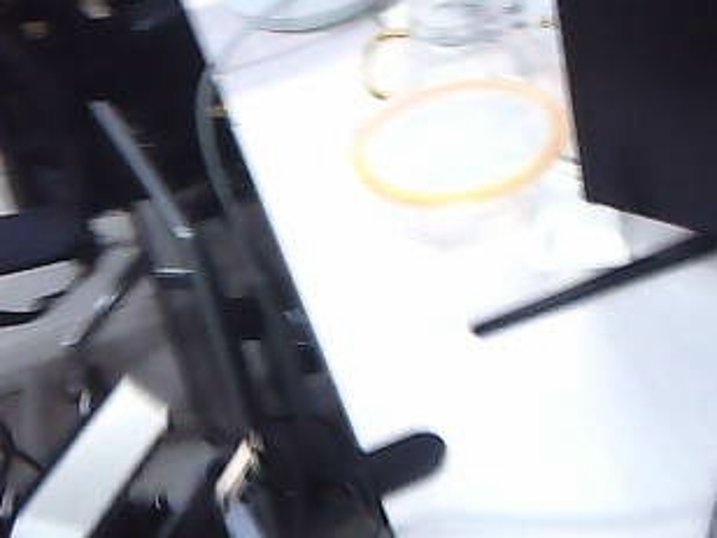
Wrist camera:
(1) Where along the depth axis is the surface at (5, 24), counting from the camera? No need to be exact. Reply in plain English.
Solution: Close to 141 centimeters.
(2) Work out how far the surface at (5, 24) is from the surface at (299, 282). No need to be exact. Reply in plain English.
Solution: 78 centimeters or so.
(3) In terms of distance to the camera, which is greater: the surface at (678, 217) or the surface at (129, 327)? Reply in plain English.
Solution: The surface at (129, 327), it's more distant.
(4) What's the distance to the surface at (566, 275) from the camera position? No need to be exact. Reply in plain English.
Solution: Around 76 centimeters.
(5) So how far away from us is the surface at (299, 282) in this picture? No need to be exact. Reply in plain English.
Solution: It's 83 centimeters away.
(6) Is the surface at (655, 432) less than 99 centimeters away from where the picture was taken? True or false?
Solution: true
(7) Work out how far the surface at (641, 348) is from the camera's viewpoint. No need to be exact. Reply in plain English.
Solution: Looks like 70 centimeters.
